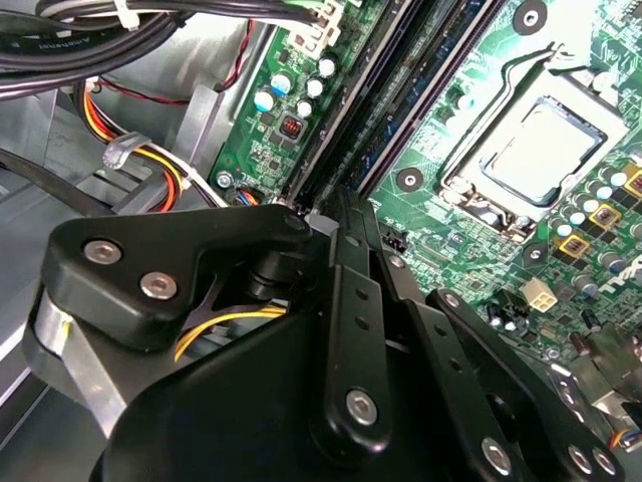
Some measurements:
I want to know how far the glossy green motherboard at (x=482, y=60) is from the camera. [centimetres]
15.3 cm.
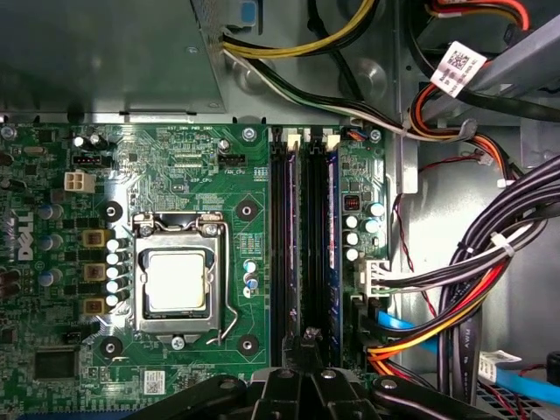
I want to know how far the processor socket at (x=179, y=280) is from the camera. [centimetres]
18.8 cm.
